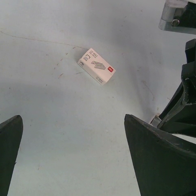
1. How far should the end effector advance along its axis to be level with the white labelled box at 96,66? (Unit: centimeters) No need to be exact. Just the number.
13
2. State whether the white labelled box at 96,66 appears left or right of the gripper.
right
